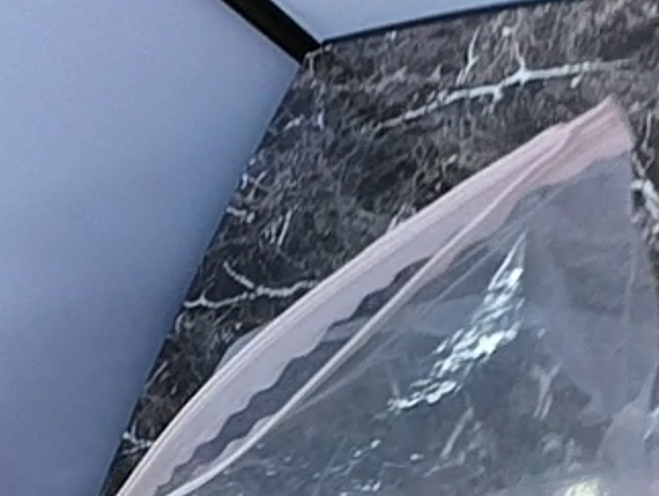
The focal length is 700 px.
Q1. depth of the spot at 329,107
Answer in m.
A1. It's about 0.752 metres away.

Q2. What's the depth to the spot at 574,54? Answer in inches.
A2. It's 21.0 inches away.

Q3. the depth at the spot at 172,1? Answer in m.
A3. The depth is 0.799 metres.

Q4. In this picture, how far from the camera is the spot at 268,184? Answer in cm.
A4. Roughly 76.1 centimetres.

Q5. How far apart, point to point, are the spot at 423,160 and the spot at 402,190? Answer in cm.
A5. About 3.2 centimetres, straight-line.

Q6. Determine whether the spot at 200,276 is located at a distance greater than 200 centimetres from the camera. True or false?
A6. false

